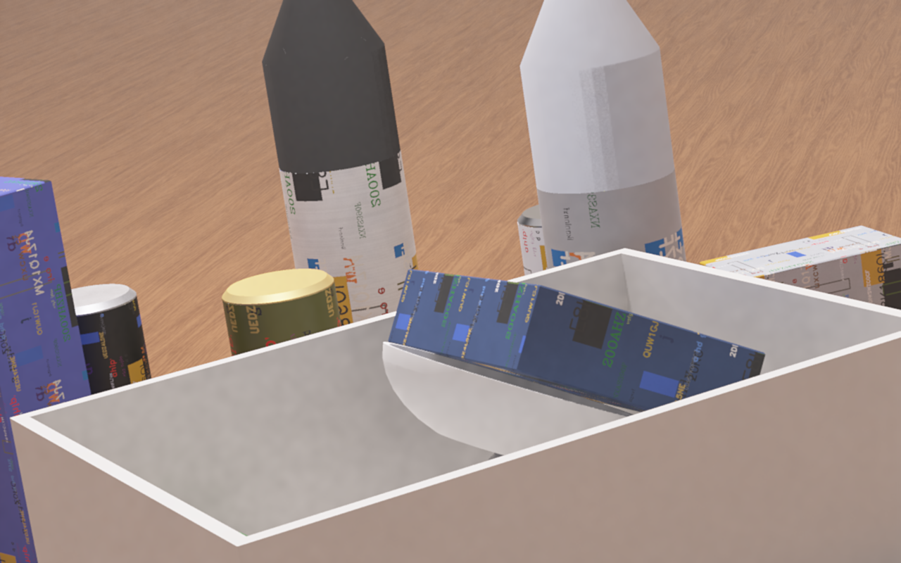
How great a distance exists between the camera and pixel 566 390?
1290mm

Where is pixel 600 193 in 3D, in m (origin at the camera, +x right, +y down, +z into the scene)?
(0.093, -0.054, 1.472)

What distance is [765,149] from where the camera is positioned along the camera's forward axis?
231.5cm

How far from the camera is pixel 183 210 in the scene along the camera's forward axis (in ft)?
8.002

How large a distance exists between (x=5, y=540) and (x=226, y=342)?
495mm

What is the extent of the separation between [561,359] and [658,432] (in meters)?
0.067

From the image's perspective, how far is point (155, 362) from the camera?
6.072 feet

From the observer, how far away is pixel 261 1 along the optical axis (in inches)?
167.90

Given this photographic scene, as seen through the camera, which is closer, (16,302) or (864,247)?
(16,302)

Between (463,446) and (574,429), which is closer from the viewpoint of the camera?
(574,429)

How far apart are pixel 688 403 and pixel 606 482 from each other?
0.187 ft

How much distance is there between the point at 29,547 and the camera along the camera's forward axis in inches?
54.55

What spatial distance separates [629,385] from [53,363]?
0.379 m

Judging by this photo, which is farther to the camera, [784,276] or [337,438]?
[784,276]

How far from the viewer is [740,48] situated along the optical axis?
295.1 cm

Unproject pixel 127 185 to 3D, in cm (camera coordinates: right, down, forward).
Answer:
(-35.6, -10.6, 263.0)

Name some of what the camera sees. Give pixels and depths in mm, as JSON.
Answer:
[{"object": "box", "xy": [565, 340], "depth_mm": 1169}]

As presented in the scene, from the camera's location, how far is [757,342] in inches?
53.24
